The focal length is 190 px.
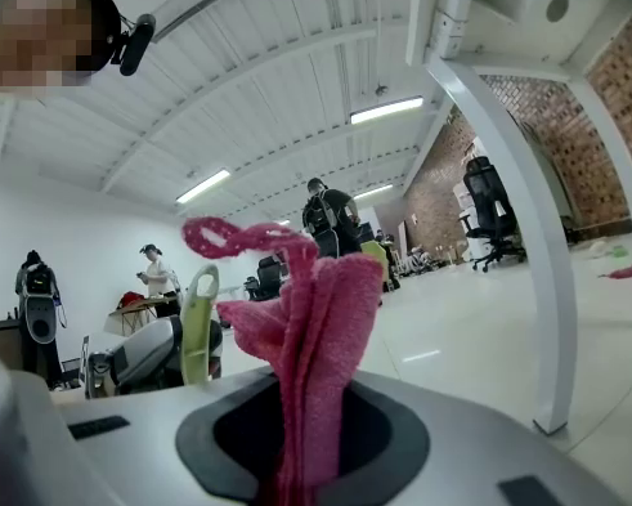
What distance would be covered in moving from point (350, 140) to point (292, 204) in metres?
2.702

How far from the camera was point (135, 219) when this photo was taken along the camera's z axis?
2750 mm

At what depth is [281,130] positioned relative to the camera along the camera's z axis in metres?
2.966

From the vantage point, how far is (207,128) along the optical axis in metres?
2.356

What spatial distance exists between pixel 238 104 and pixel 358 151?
2775mm

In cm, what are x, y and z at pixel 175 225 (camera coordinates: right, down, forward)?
(-311.2, -65.7, 372.0)

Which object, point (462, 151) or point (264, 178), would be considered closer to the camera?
point (462, 151)

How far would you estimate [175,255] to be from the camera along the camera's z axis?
11.459ft

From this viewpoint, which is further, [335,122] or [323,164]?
[323,164]

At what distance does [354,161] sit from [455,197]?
240.6 centimetres

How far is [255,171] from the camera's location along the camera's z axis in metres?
3.555

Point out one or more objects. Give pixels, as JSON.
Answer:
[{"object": "cloth", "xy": [317, 325]}, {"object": "brush handle", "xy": [197, 322]}]

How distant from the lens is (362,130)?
3.240m

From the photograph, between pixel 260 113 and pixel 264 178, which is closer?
pixel 260 113

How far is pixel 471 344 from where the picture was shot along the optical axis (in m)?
0.597

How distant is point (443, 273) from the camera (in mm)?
2780

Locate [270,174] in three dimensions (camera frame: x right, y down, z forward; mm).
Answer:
(-968, -1732, 4052)

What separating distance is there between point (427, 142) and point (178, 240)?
5.865 metres
